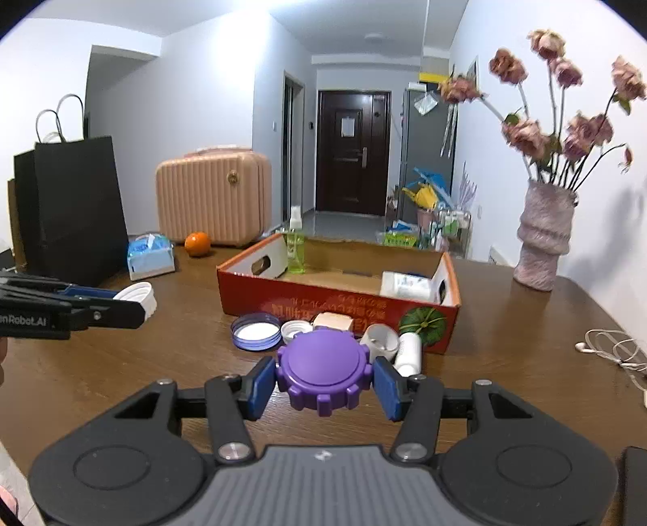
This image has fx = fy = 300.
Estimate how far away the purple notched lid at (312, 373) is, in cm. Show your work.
Physical size ≈ 4.2 cm
Edges: (278, 385), (369, 356)
Size in pixels = √((369 - 278)² + (385 - 356)²) = 96 px
Depth = focal length × physical size / size in pixels = 300 × 4.2 / 96 = 13.1 cm
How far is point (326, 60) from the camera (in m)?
3.586
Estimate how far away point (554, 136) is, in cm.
39.6
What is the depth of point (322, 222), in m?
4.193
